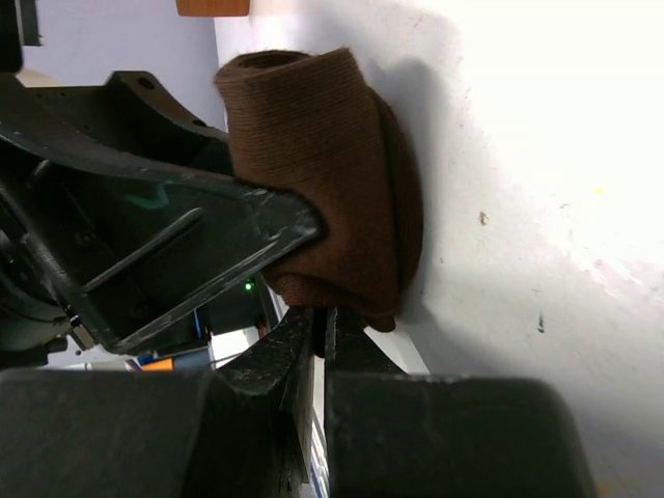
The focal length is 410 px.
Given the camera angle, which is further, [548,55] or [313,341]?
[313,341]

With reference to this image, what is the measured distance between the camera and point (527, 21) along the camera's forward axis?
0.070 metres

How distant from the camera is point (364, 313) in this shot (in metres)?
0.133

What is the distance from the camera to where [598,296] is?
6.7 cm

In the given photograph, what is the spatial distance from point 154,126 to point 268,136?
87 millimetres

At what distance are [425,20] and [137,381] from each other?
9.7cm

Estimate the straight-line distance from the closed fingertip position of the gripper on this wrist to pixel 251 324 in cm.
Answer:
33.4

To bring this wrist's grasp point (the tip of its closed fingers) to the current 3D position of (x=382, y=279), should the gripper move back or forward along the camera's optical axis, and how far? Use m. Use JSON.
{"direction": "back", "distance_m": 0.022}

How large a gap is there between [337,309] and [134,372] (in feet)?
0.284

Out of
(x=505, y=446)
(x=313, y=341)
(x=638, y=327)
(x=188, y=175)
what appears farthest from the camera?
(x=188, y=175)

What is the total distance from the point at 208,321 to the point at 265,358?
0.388 meters

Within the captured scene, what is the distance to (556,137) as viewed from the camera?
6.9 cm

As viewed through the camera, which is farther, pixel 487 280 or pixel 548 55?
pixel 487 280

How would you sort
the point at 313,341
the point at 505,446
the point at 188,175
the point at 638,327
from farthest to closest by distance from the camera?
the point at 188,175 > the point at 313,341 > the point at 638,327 > the point at 505,446

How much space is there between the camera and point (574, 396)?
0.249ft

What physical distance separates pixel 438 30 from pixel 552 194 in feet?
0.155

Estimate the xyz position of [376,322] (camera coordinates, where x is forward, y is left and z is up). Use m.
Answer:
(0.138, -0.012, -0.025)

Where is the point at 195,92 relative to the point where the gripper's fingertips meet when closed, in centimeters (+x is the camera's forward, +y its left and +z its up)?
(42.3, 19.9, 23.6)

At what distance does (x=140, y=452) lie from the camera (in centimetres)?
3.0

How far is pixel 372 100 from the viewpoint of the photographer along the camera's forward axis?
117 millimetres

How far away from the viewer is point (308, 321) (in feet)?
0.358

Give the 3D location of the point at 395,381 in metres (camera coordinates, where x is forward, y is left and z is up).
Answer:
(0.033, -0.005, -0.011)

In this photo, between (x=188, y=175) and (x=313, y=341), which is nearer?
(x=313, y=341)

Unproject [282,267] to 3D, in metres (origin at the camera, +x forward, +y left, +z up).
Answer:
(0.127, 0.018, -0.006)

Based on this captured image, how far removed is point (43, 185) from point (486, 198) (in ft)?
0.444

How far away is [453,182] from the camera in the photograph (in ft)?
0.322

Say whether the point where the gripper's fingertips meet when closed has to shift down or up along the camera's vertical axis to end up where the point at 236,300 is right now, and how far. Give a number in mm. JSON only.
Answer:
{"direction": "down", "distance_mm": 41}
